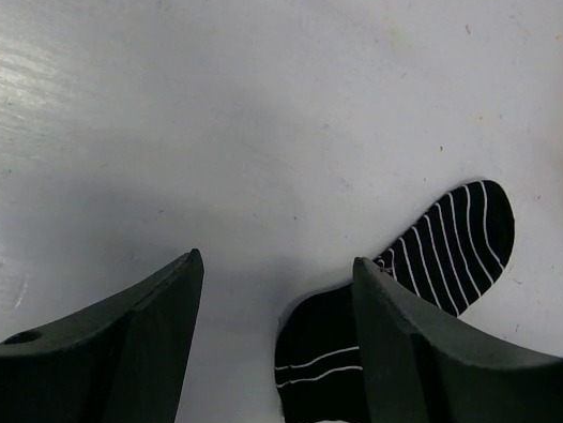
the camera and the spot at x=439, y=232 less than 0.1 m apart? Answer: no
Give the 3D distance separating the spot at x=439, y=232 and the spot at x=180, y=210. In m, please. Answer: 0.161
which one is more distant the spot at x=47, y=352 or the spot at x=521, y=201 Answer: spot at x=521, y=201
